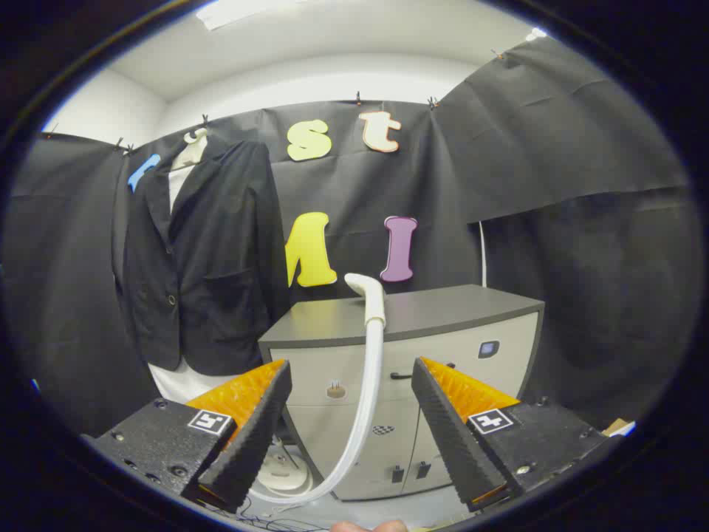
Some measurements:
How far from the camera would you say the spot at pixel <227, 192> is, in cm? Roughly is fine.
43 cm, roughly.
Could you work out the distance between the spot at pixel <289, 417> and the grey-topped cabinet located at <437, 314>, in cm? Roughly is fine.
Roughly 37 cm in a straight line.
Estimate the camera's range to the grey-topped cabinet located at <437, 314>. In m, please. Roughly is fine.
Its depth is about 0.41 m.
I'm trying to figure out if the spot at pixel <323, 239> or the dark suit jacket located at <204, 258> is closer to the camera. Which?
The nearer one is the dark suit jacket located at <204, 258>.
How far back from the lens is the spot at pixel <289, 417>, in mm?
Depth: 359 mm.
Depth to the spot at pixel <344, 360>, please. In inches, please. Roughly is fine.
It's 14 in away.
